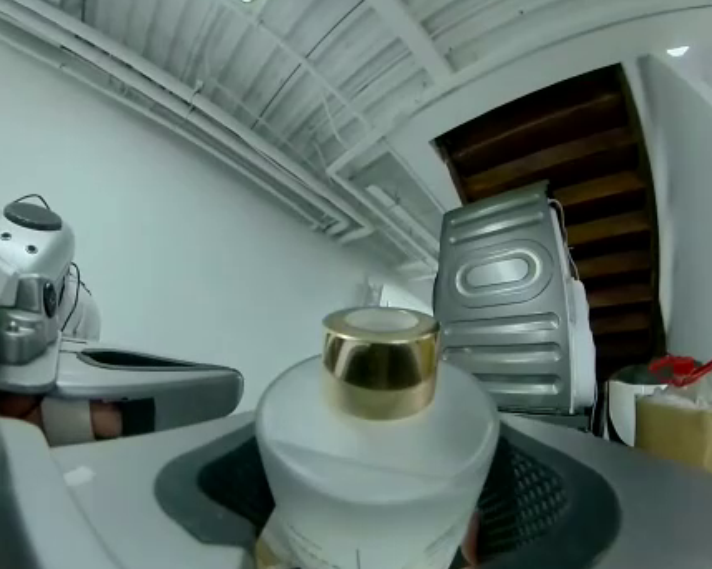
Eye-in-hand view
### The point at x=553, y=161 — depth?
45.3 inches from the camera.

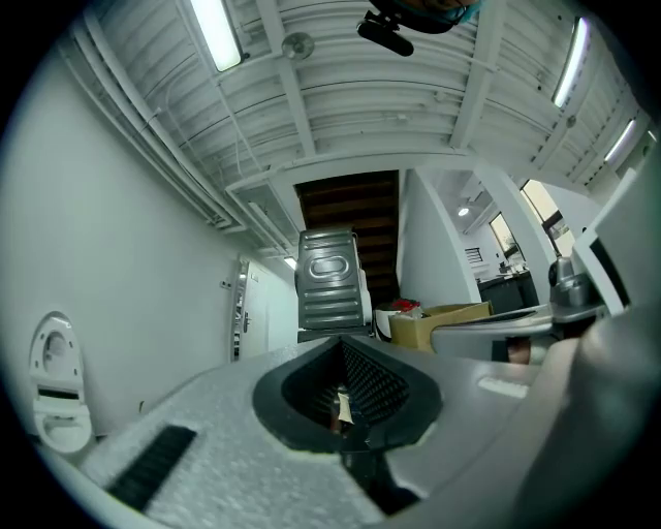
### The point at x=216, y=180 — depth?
61.2 inches from the camera.

